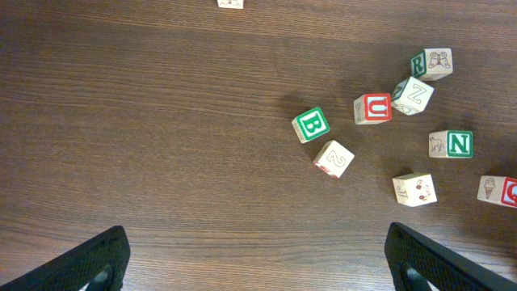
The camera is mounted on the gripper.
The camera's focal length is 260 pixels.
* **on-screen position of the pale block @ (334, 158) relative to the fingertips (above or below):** Above
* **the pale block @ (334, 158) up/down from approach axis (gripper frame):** Down 67 mm
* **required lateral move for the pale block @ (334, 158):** Right
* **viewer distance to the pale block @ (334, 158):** 288 mm
